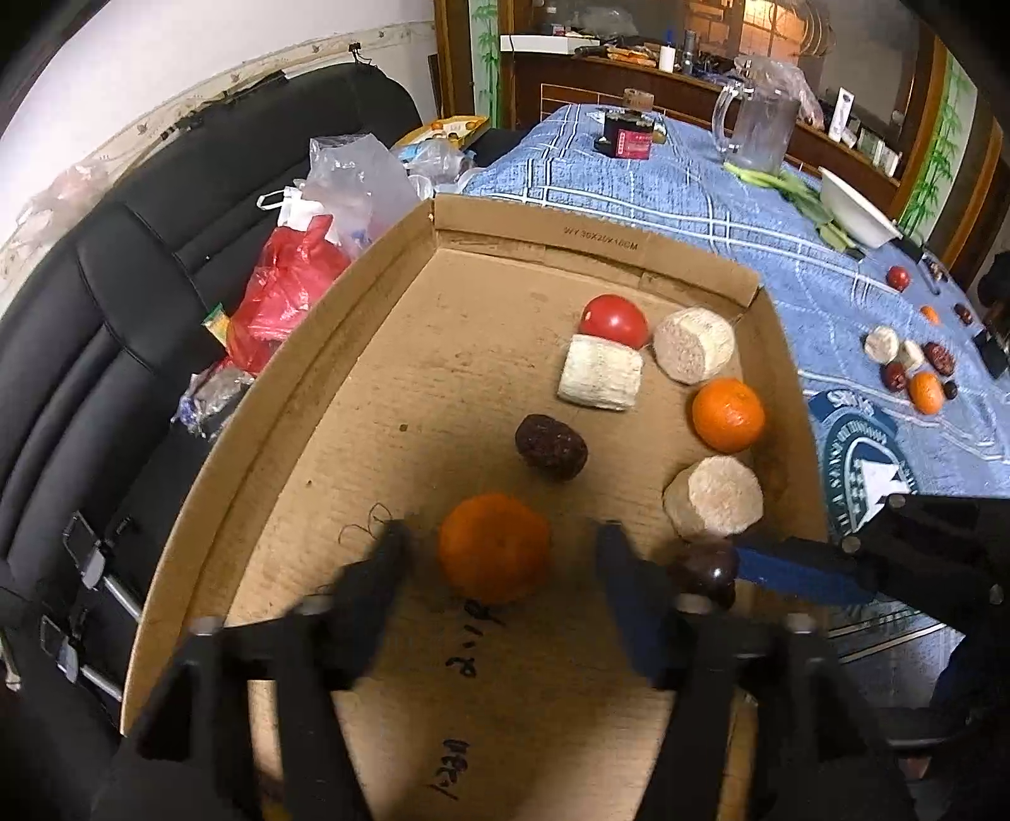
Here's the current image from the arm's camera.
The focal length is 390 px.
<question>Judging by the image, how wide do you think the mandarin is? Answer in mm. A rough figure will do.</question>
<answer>33</answer>
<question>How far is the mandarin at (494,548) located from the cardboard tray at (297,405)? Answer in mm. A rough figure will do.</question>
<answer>96</answer>
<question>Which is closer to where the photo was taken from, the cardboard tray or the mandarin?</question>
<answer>mandarin</answer>
